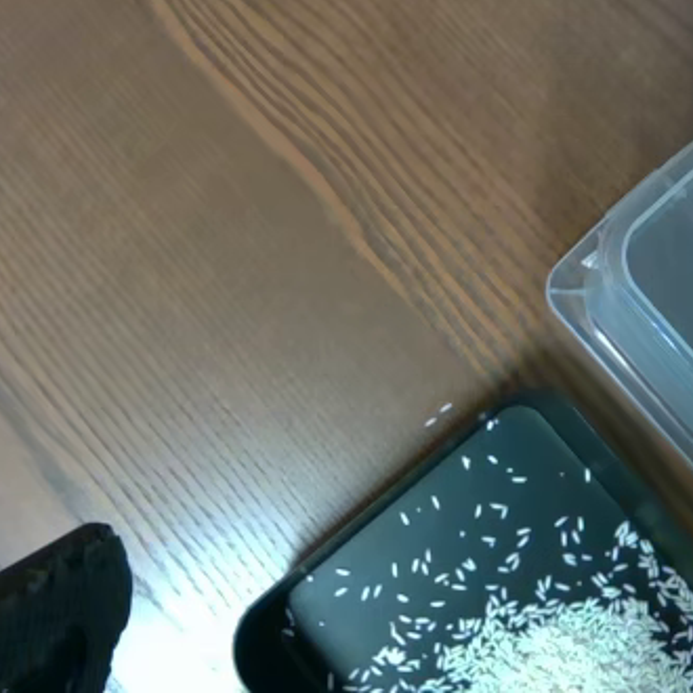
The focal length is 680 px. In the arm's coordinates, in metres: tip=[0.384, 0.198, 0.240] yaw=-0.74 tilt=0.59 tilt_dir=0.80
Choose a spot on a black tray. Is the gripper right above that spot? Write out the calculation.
Black tray: at (528, 460)
Going straight down, the gripper lands at: (408, 447)
Offset right in the image ~ 0.058 m
Offset up in the image ~ -0.006 m
Image right, in the arm's axes = (cos(yaw), sin(yaw)) = (cos(-0.74), sin(-0.74)) = (0.738, -0.674)
Image up, in the arm's axes = (-sin(yaw), cos(yaw)) = (0.674, 0.738)
Move = offset right * image right + offset up * image up = 0.058 * (0.738, -0.674) + (-0.006) * (0.674, 0.738) = (0.039, -0.044) m
Goal = tip + move = (0.384, 0.198) + (0.039, -0.044) = (0.423, 0.154) m
Distance to move = sqrt(0.039**2 + (-0.044)**2) = 0.059 m
Lined up (within 0.02 m)? 0.059 >= 0.02, so no
